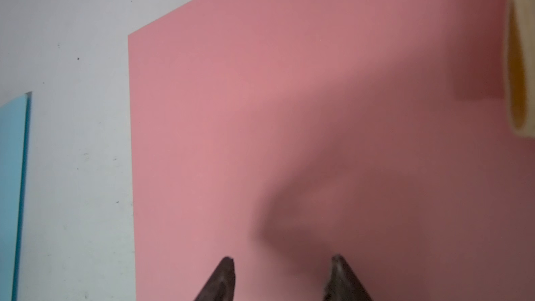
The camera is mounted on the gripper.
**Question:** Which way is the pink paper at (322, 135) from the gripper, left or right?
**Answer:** right

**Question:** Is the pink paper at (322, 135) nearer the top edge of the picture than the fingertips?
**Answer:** yes

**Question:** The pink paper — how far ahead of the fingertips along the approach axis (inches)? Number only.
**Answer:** 1.3

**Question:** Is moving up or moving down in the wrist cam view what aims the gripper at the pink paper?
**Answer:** up

